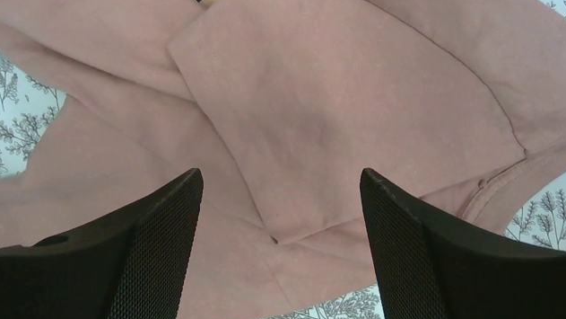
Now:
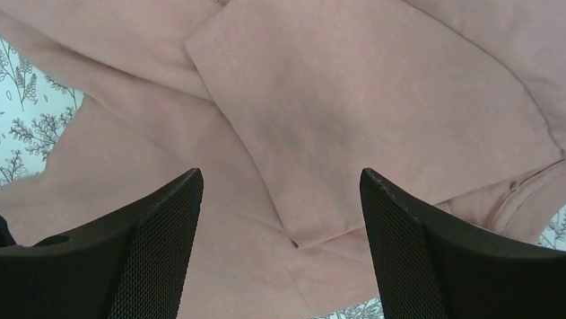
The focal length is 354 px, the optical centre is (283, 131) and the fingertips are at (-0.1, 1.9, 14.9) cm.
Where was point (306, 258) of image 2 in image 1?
[285, 254]
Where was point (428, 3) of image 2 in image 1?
[401, 10]
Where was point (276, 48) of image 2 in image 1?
[257, 51]
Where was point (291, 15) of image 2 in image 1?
[271, 20]
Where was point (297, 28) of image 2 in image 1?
[277, 32]
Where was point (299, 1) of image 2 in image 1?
[279, 6]
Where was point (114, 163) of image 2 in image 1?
[96, 163]
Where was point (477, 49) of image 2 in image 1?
[447, 55]
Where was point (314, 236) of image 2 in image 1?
[294, 232]
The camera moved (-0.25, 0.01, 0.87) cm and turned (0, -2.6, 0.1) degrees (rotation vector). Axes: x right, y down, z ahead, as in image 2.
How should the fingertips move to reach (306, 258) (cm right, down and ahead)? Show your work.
Same point in image 1: (285, 254)
Lens distortion: small
Corrected for the turn = (285, 254) rotated by (0, 2.6, -0.1) degrees = (301, 254)
Disparity in x = 301 - 306 = -5 px, too small to triangulate
Depth ≈ 25.9 cm
Right of the camera = (x - centre x) * depth / focal length = (306 - 283) * 25.9 / 354 = 1.7 cm
Down from the camera = (y - centre y) * depth / focal length = (258 - 131) * 25.9 / 354 = 9.3 cm
Offset = (right, down, depth) - fingertips = (1.7, 9.3, 25.9) - (-0.1, 1.9, 14.9) = (1.8, 7.4, 11.0) cm
If I closed now, would that point be between the fingertips? no
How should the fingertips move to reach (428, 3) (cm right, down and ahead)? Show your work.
Same point in image 1: (401, 10)
Lens distortion: small
Corrected for the turn = (401, 10) rotated by (0, 2.6, -0.1) degrees = (419, 8)
Disparity in x = 419 - 428 = -9 px, too small to triangulate
Depth ≈ 21.5 cm
Right of the camera ≈ 8.9 cm
Down from the camera ≈ -7.9 cm
Offset = (right, down, depth) - fingertips = (8.9, -7.9, 21.5) - (-0.1, 1.9, 14.9) = (9.0, -9.8, 6.6) cm
If I closed now, would that point be between the fingertips? no
